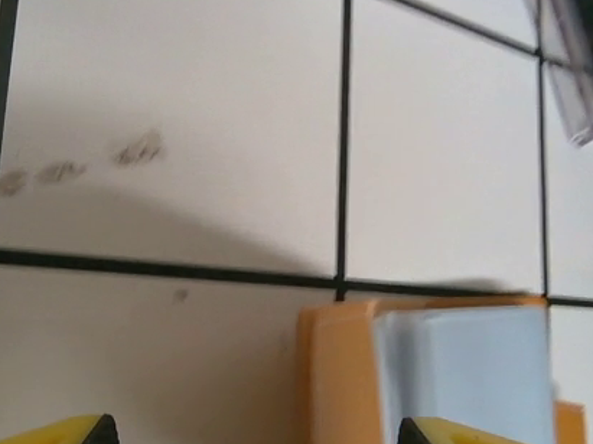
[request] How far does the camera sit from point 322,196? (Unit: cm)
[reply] 17.4
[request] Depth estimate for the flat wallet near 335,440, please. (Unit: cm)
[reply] 15.5
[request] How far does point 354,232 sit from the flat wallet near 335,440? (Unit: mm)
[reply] 62
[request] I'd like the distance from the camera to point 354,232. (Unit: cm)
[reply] 18.0
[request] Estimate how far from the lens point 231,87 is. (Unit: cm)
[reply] 16.1
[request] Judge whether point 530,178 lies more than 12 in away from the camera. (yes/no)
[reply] No
